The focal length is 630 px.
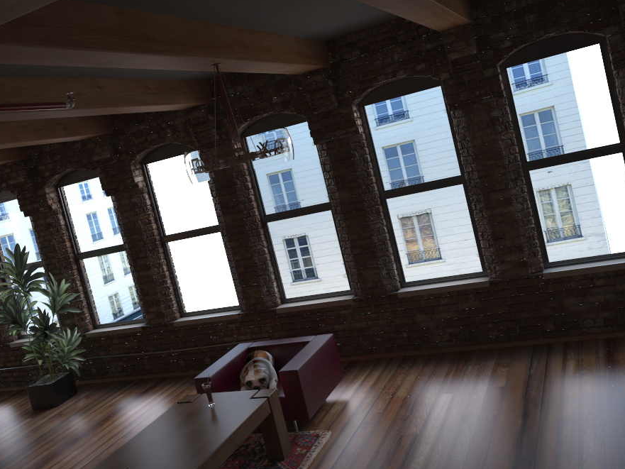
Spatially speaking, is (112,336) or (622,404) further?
(112,336)

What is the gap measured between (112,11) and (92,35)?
0.86ft

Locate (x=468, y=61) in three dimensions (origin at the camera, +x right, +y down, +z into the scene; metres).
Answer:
(1.44, -1.59, 5.69)

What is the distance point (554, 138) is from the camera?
5904 mm

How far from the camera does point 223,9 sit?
4.07 meters

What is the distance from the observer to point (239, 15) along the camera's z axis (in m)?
4.33

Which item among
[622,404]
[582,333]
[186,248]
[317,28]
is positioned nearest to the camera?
[622,404]

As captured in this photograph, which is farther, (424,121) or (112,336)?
(112,336)

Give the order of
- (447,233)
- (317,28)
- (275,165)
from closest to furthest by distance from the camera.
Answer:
(317,28) < (447,233) < (275,165)

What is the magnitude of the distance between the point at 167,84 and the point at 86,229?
119 inches

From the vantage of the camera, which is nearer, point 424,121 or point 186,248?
point 424,121

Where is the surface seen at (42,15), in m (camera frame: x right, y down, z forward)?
(-1.30, -1.05, 2.95)

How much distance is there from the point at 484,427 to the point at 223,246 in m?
3.82

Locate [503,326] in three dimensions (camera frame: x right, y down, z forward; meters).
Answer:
(1.89, 0.90, 6.29)

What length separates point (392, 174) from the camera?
21.6ft

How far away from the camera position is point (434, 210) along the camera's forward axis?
21.3 ft

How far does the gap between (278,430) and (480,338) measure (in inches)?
95.2

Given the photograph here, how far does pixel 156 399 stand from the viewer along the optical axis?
7355mm

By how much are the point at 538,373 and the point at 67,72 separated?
4653 mm

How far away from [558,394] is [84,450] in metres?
4.50

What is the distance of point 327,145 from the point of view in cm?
659

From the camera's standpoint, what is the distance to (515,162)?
19.6 feet

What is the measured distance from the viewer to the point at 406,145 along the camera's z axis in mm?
6467
